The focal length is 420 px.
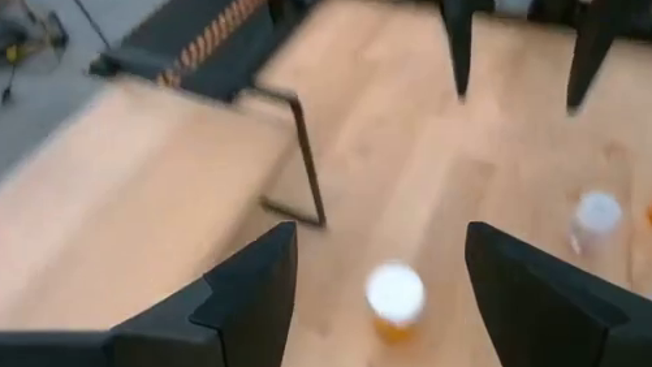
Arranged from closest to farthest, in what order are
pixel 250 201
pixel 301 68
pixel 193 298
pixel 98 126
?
1. pixel 193 298
2. pixel 250 201
3. pixel 98 126
4. pixel 301 68

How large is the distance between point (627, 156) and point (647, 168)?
0.023m

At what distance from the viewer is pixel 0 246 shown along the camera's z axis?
30.0 cm

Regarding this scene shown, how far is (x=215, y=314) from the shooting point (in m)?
0.063

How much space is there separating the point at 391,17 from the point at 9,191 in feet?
1.842

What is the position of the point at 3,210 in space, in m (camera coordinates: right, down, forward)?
(-0.239, 0.020, 0.320)

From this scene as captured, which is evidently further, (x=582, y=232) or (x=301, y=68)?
(x=301, y=68)

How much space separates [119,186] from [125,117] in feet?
0.255

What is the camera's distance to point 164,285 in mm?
269

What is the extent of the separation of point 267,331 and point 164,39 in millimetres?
2380

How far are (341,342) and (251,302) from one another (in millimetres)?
334

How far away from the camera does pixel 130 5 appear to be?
2439 mm

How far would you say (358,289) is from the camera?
0.407 metres

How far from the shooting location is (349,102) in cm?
56.3

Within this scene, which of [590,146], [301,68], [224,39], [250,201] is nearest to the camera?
[250,201]

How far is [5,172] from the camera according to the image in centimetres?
173.3

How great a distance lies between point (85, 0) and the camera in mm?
2533

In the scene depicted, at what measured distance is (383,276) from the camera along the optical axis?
343 mm

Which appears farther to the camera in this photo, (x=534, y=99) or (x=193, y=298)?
(x=534, y=99)

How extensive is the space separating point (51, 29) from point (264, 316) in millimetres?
2806

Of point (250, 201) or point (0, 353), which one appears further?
point (250, 201)

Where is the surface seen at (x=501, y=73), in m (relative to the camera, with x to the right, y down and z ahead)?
(0.243, -0.152, 0.567)

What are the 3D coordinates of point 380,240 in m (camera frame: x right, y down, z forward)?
(0.057, 0.058, 0.436)
